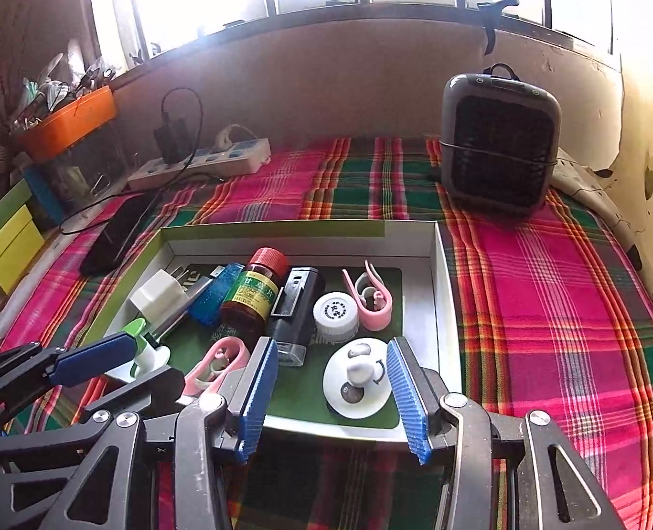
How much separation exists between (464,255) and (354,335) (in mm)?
116

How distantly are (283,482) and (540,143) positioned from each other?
318mm

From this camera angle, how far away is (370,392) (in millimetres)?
139

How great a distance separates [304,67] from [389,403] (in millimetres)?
445

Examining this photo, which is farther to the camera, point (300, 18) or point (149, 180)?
point (149, 180)

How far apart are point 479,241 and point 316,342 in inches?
6.49

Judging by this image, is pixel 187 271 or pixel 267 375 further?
pixel 187 271

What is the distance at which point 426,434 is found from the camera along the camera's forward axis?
67 millimetres

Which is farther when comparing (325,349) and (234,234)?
(234,234)

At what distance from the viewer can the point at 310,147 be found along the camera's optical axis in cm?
42.4

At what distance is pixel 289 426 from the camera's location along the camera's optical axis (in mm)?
144

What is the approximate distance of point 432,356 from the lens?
6.42 inches

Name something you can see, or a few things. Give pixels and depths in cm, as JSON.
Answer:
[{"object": "black lighter", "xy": [294, 313], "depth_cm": 17.4}, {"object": "white round suction hook", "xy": [359, 383], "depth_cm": 14.1}, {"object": "plaid cloth", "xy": [547, 285], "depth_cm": 18.9}]

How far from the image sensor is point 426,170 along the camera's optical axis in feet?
1.11

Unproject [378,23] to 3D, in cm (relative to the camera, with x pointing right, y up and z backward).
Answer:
(7.1, 34.1, -30.5)

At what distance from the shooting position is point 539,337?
15.8 centimetres

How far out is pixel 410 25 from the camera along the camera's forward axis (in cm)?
29.5

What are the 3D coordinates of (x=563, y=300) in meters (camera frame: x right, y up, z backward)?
(0.187, -0.027, -0.174)
